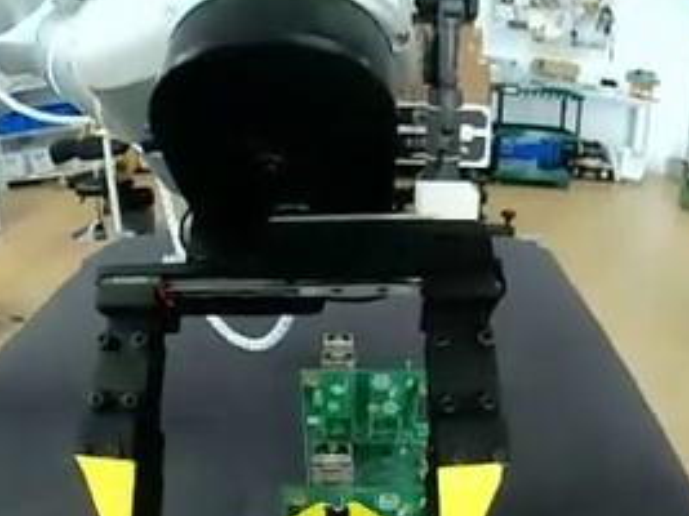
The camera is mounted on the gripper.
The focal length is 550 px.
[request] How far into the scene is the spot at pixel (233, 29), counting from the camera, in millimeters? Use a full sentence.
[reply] The range from the camera to the spot at pixel (233, 29) is 123 mm.
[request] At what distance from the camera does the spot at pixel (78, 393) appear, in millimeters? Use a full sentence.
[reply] From the viewpoint of this photo, the spot at pixel (78, 393) is 469 mm away.
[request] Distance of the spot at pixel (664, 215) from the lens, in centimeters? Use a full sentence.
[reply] The estimated depth of the spot at pixel (664, 215) from the camera is 332.1 cm.
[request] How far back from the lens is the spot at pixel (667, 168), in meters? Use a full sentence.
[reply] In camera coordinates, the spot at pixel (667, 168) has a depth of 4.299 m.
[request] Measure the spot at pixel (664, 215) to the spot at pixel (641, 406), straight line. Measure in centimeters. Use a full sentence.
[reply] The straight-line distance between the spot at pixel (664, 215) and the spot at pixel (641, 406) is 351.3 cm.
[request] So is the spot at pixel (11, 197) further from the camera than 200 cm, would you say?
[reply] yep
